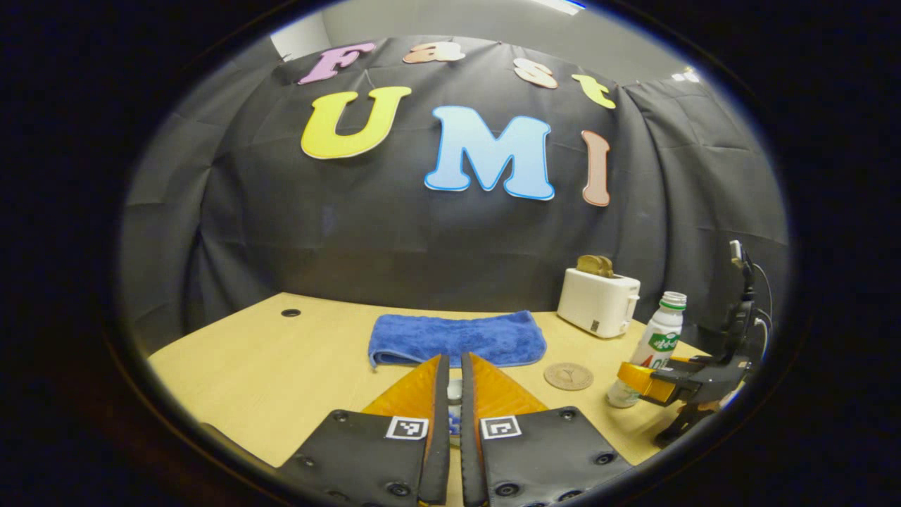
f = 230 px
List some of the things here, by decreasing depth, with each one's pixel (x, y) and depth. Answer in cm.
1. orange letter I: [595, 193], 67.5 cm
2. blue letter M: [464, 131], 61.4 cm
3. yellow letter U: [319, 139], 53.8 cm
4. white toaster: [603, 307], 47.2 cm
5. blue towel: [513, 339], 43.6 cm
6. round wooden coaster: [565, 376], 31.8 cm

